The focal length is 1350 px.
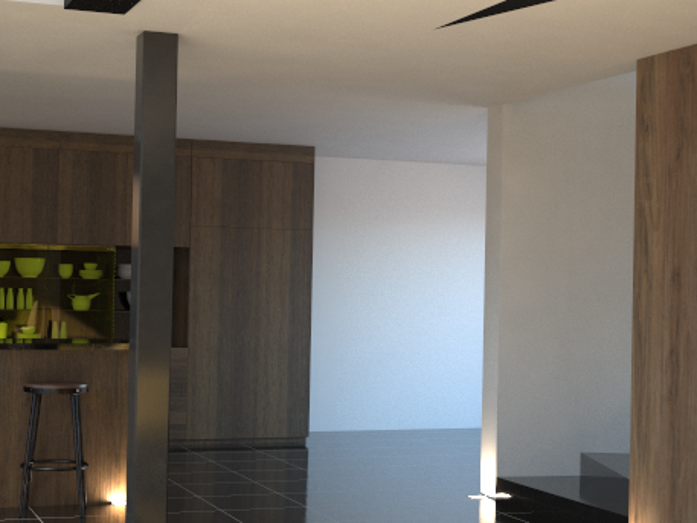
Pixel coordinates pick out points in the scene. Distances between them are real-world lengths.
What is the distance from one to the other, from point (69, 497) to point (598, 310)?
3766 mm

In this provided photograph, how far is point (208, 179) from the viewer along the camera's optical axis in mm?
11945

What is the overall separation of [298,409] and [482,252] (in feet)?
9.40

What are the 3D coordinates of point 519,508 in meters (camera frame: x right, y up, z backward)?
(1.12, -1.61, -8.82)

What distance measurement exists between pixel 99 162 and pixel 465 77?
454 cm

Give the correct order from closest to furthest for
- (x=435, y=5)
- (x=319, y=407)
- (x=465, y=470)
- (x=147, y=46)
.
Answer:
(x=435, y=5), (x=147, y=46), (x=465, y=470), (x=319, y=407)

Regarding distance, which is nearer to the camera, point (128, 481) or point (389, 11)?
point (389, 11)

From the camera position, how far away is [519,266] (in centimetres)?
925

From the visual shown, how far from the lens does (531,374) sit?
364 inches

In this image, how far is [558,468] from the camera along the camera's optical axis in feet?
30.5

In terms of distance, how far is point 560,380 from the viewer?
9.30 m

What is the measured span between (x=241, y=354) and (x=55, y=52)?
4982 millimetres

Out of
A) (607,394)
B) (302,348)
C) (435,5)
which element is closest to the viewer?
(435,5)

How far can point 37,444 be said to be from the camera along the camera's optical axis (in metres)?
8.56

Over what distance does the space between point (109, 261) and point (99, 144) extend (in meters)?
1.10

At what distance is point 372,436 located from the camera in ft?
42.2

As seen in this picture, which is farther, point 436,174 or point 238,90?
point 436,174

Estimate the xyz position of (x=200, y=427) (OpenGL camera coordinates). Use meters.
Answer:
(-1.30, -1.46, -11.90)

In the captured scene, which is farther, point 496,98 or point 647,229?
point 496,98

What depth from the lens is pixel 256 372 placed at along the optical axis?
12.1m

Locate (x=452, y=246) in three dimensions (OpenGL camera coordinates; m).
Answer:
(1.06, 0.15, -13.77)

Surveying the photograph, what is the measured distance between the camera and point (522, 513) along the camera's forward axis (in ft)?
28.3

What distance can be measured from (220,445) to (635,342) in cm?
547
